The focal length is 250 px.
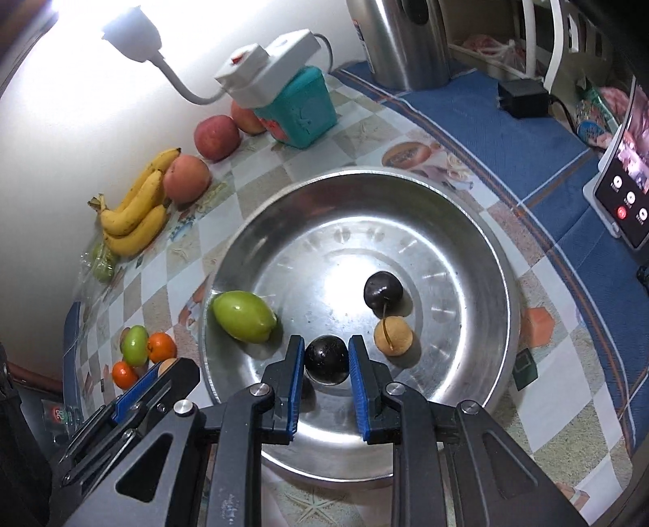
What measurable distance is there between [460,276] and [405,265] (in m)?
0.04

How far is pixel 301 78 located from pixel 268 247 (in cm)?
18.7

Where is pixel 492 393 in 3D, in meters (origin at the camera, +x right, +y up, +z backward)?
(0.093, -0.063, -0.103)

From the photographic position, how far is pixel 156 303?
0.897 feet

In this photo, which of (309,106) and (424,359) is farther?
(309,106)

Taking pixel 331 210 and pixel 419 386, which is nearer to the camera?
pixel 419 386

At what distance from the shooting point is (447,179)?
192mm

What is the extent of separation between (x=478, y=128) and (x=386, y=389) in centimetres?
28.3

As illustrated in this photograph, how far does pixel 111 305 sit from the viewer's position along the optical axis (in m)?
0.33

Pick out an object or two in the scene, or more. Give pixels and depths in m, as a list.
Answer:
- glossy dark fruit [326,358]: 0.115 m

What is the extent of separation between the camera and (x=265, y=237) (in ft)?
0.72

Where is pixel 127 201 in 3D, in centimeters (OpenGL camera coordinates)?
(-33.7, 13.4, -31.6)

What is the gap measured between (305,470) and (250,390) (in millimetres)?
98

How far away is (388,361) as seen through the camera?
16.3cm

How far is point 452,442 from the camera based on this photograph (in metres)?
0.06

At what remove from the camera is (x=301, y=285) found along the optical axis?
20.8 cm

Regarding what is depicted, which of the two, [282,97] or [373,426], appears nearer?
[373,426]

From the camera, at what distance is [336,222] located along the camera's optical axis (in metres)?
0.21
